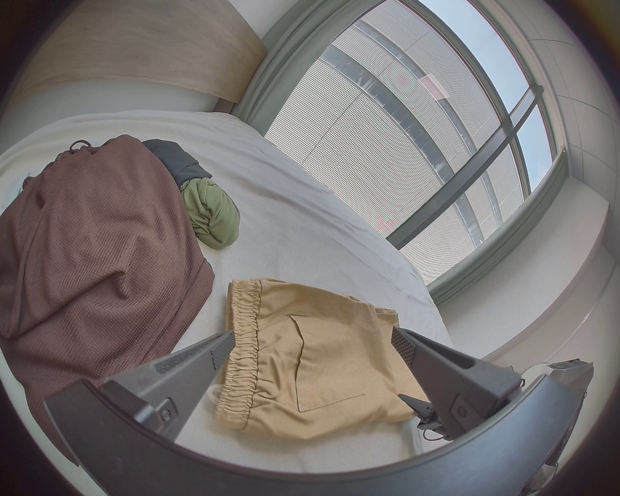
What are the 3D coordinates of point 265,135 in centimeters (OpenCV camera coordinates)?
(-30.5, -78.3, 100.2)

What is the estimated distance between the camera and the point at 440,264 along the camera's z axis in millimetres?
1430

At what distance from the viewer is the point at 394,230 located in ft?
4.647

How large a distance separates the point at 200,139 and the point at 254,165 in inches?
7.67

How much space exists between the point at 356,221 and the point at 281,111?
0.882 m

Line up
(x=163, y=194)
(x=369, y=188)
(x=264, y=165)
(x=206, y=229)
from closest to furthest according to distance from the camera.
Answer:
1. (x=163, y=194)
2. (x=206, y=229)
3. (x=264, y=165)
4. (x=369, y=188)

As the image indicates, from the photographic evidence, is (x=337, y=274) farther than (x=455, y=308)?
No

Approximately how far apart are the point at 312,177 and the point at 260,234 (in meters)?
0.782

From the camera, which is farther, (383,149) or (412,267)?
(412,267)

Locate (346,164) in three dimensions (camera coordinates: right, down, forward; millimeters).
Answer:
(266, -604, 1113)

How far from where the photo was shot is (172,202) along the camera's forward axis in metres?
0.176

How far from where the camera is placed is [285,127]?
974 mm

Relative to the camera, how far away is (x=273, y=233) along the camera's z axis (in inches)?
13.72

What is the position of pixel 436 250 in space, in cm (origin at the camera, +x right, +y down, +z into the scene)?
(120.4, 1.9, 135.7)

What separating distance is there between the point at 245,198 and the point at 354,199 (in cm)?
106.6

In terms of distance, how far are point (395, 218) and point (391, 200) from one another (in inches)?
7.07

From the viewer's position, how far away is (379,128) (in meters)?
0.950

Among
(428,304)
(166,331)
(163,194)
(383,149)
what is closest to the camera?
(166,331)

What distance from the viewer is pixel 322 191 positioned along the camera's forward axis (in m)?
0.900

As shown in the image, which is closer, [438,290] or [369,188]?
[369,188]

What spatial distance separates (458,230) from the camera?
1225 millimetres

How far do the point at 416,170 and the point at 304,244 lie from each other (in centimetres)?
124.9

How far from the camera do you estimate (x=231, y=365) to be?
12.5 cm
